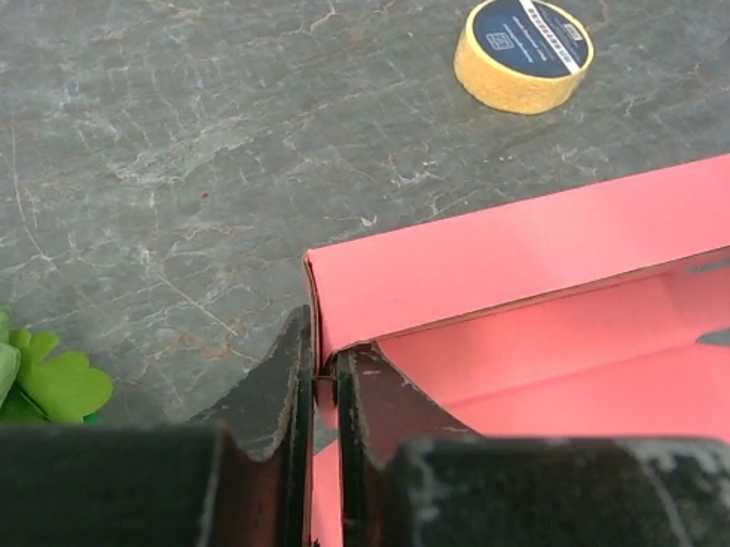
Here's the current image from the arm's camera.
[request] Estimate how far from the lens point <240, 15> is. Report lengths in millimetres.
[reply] Approx. 479 millimetres
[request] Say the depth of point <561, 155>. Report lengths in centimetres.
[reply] Approx. 45.4 centimetres
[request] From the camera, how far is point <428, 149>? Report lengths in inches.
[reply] Approx. 17.1 inches
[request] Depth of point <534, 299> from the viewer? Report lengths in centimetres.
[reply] Approx. 11.5 centimetres
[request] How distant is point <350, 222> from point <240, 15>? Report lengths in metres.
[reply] Approx. 0.225 metres
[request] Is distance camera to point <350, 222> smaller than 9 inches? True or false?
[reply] False
